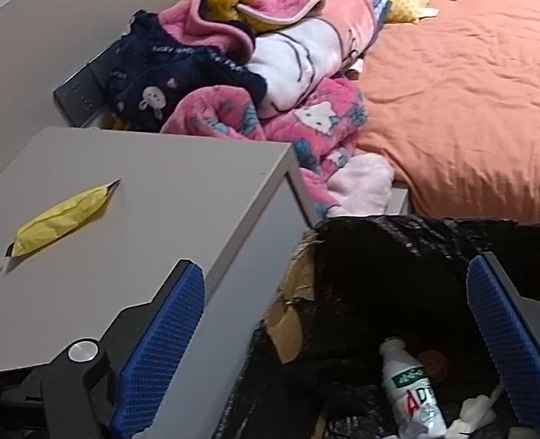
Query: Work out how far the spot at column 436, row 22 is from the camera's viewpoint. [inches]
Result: 40
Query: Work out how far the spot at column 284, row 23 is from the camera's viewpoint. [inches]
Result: 30
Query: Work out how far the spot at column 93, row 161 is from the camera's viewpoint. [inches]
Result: 19
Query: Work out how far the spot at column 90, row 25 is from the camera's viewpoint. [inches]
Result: 27
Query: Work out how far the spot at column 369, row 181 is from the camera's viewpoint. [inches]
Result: 28
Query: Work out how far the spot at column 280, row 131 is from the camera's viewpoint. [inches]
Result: 27
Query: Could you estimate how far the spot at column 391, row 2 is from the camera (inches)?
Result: 42
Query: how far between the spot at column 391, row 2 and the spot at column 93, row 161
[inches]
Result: 39
